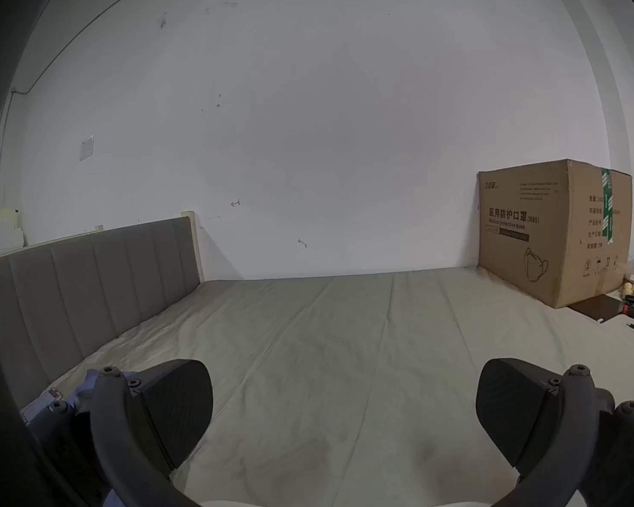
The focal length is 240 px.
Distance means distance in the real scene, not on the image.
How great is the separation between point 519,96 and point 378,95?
2.853 feet

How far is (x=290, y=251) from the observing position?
3.922 ft

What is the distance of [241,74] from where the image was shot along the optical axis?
1020mm

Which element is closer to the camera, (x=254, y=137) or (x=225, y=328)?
(x=225, y=328)

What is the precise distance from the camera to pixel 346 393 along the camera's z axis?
0.417 m

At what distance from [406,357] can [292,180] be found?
0.914 m

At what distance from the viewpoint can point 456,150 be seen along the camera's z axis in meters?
0.992

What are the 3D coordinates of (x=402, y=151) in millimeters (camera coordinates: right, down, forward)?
(397, -483, 1031)

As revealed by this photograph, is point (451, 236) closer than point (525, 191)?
No

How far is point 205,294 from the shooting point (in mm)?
1041

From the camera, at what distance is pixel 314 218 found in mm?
1149

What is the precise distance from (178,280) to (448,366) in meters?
1.105

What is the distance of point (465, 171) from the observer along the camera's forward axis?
101.1 cm

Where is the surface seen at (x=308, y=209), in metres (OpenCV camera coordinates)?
(-0.044, -0.209, 1.142)

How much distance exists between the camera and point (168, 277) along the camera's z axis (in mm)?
956

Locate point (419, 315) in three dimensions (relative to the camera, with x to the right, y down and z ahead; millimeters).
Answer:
(309, 195, 680)

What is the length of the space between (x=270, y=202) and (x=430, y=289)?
822 millimetres

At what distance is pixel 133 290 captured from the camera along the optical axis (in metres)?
0.742

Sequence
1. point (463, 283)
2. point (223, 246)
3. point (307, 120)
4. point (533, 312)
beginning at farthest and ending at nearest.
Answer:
point (223, 246)
point (307, 120)
point (463, 283)
point (533, 312)

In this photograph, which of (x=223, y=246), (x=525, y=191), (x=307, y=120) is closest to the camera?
(x=525, y=191)

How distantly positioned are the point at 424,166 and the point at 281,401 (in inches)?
43.56

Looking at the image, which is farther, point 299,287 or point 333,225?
point 333,225

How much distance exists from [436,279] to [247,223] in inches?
36.71
